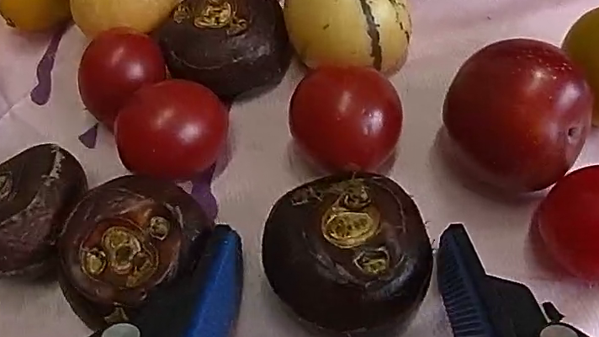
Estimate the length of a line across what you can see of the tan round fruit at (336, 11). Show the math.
Actual size ≈ 3.8 cm
Edges: (285, 7), (410, 17)
Size in pixels = √((410 - 285)² + (17 - 7)²) = 125 px
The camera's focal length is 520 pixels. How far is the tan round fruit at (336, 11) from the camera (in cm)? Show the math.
Depth = focal length · actual size / size in pixels = 520 · 3.8 / 125 = 15.8 cm
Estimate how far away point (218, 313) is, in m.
0.098
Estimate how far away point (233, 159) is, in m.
0.149
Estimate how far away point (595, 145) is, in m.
0.143
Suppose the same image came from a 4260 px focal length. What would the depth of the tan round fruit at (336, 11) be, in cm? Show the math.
Depth = focal length · actual size / size in pixels = 4260 · 3.8 / 125 = 129.5 cm
